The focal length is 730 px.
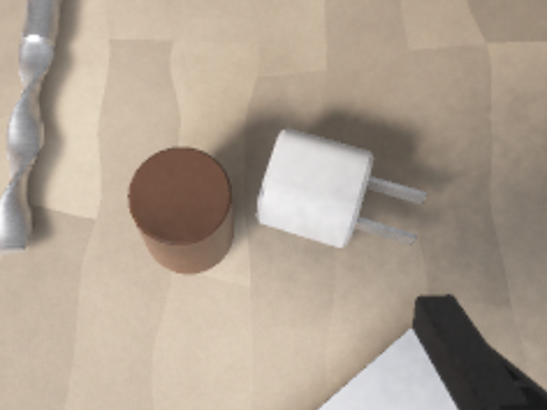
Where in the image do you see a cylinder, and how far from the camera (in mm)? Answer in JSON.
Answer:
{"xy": [184, 209], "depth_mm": 189}

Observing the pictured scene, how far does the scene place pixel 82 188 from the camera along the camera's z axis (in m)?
0.23

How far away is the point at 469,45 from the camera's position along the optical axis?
0.806ft

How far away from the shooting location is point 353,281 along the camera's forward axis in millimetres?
220

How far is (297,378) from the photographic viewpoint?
0.21 metres

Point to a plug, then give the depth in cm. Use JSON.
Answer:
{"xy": [325, 191], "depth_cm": 20.2}

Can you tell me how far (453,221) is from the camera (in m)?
0.23

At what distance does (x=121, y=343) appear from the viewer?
0.21 metres

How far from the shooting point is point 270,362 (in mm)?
212

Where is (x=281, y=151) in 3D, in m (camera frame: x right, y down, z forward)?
(0.002, -0.015, 0.206)

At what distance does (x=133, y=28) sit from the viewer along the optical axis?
24.5 cm
